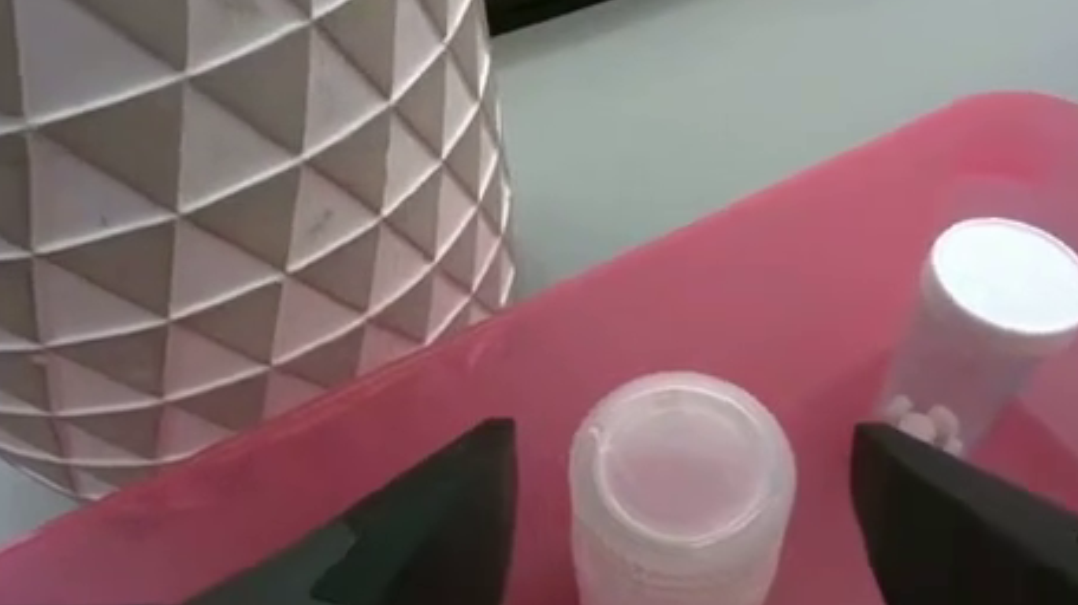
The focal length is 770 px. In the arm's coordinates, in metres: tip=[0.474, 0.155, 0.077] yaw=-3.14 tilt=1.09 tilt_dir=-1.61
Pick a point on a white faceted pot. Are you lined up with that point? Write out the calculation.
White faceted pot: pixel (183, 171)
Where the gripper would land if lowered vertically: (689, 452)
Offset right in the image ≈ -0.067 m
Offset up in the image ≈ 0.018 m
Image right, in the arm's axes = (cos(yaw), sin(yaw)) = (cos(-3.14), sin(-3.14)) = (-1.000, -0.002)
Image up, in the arm's axes = (-sin(yaw), cos(yaw)) = (0.002, -1.000)
Move = offset right · image right + offset up · image up = -0.067 · (-1.000, -0.002) + 0.018 · (0.002, -1.000) = (0.067, -0.018) m
New position = tip + move = (0.474, 0.155) + (0.067, -0.018) = (0.541, 0.137) m
Distance to move = √(0.067² + (-0.018)²) = 0.069 m
Lined up (within 0.02 m)? 0.069 ≥ 0.02, so no
